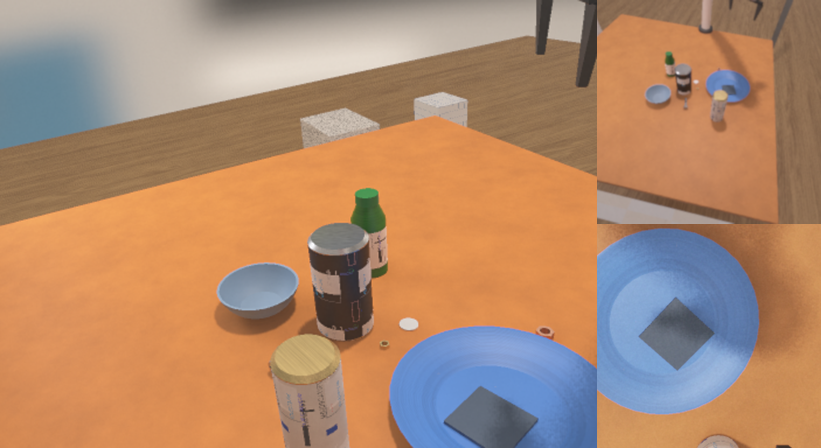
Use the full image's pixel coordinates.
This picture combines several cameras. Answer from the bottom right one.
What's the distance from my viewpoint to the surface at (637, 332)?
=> The surface at (637, 332) sits about 18.3 inches away.
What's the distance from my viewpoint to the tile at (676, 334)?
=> The tile at (676, 334) sits about 18.5 inches away.
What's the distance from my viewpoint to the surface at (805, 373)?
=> The surface at (805, 373) sits about 20.2 inches away.
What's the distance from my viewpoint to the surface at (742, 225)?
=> The surface at (742, 225) sits about 18.0 inches away.
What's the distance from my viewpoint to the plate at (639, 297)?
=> The plate at (639, 297) sits about 17.9 inches away.
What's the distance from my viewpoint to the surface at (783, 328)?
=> The surface at (783, 328) sits about 19.5 inches away.
